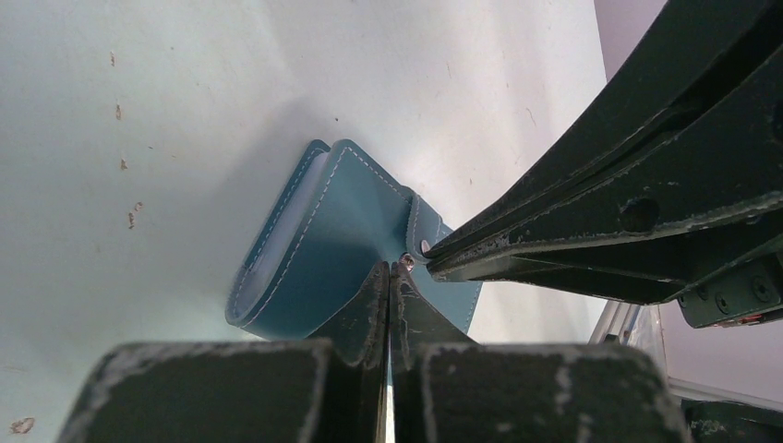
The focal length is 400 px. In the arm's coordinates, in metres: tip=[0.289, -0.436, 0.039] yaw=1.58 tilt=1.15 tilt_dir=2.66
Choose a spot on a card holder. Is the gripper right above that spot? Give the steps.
Card holder: at (349, 221)
Going straight down, the gripper lands at: (338, 267)
Offset right in the image ≈ -0.018 m, after correcting for the viewing angle (in raw pixels, the point is right of the landing spot)
Offset up in the image ≈ 0.018 m
Image right, in the arm's axes = (cos(yaw), sin(yaw)) = (cos(1.58), sin(1.58)) = (-0.009, 1.000)
Image up, in the arm's axes = (-sin(yaw), cos(yaw)) = (-1.000, -0.009)
Move = offset right × image right + offset up × image up = -0.018 × (-0.009, 1.000) + 0.018 × (-1.000, -0.009) = (-0.018, -0.018) m
Target = tip + move = (0.289, -0.436) + (-0.018, -0.018) = (0.271, -0.454) m
Distance to move = √((-0.018)² + (-0.018)²) = 0.025 m
Lined up (within 0.02 m)? 0.025 ≥ 0.02, so no
